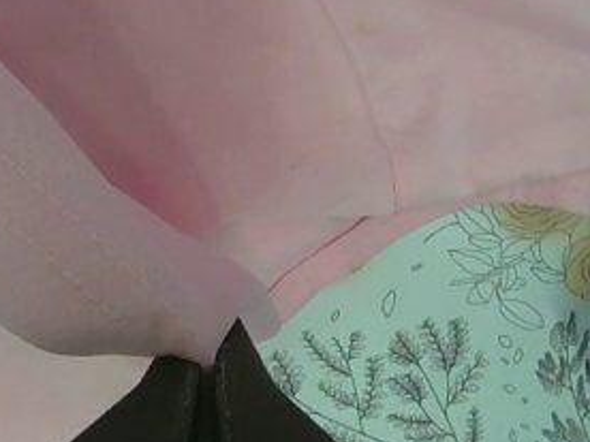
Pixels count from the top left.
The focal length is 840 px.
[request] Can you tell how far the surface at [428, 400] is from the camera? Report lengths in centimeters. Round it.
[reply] 30cm
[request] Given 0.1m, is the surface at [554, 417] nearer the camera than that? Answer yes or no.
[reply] no
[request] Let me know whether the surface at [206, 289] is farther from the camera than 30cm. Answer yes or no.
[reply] no
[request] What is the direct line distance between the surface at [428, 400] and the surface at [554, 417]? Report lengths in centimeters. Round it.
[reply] 5cm
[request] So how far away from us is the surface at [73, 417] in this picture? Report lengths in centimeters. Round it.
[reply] 26cm
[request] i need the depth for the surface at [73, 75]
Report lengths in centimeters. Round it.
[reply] 21cm
